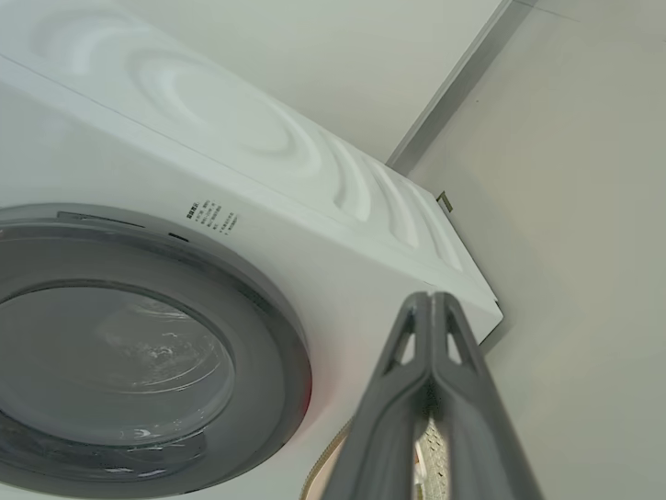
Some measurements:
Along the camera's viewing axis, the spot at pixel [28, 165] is 461 mm out.
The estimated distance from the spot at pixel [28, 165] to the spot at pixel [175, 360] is 283 mm.
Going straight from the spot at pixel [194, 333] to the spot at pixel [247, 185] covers 218 mm.
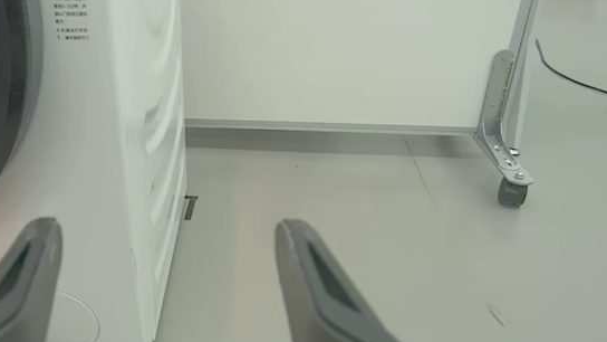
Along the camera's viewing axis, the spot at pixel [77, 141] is 466 mm out.
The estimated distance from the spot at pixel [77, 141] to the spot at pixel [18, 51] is 100 mm.
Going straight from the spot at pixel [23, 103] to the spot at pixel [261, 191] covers 644 mm.
